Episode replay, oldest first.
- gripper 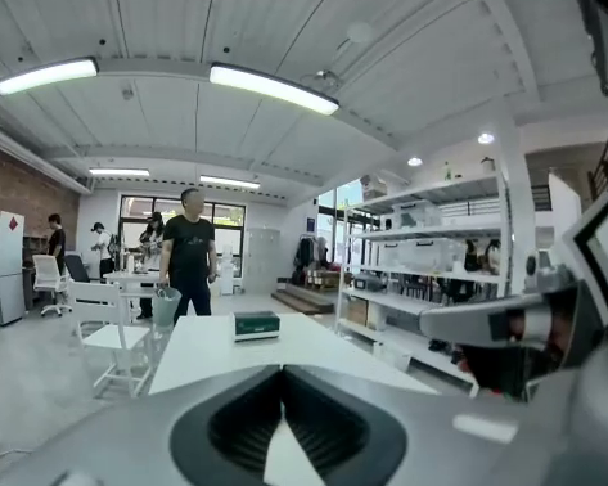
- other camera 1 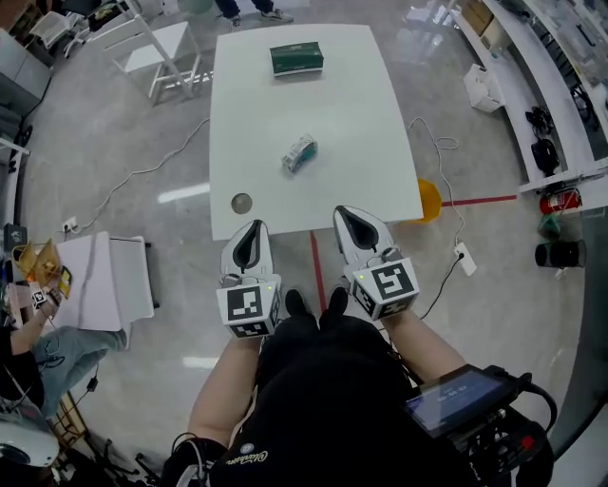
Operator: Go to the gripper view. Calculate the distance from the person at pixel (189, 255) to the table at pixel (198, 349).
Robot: 1.24 m
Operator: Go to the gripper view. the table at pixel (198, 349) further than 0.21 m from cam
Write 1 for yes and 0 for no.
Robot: 1
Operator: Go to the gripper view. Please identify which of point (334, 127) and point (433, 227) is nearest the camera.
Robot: point (433, 227)
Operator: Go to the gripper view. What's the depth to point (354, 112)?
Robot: 2.18 m
